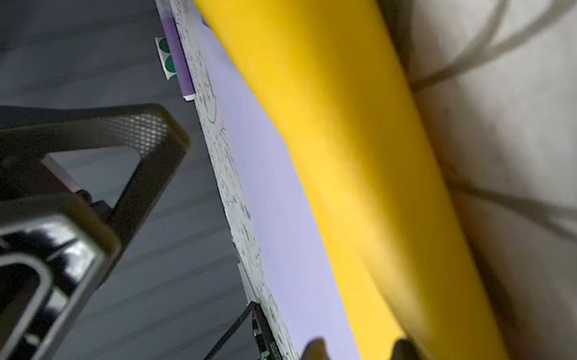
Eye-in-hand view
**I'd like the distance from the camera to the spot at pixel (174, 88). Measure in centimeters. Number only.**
70.7

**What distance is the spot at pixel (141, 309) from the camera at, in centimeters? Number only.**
80.6

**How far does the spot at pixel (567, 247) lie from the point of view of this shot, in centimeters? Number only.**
4.9

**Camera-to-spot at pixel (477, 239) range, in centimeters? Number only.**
6.7

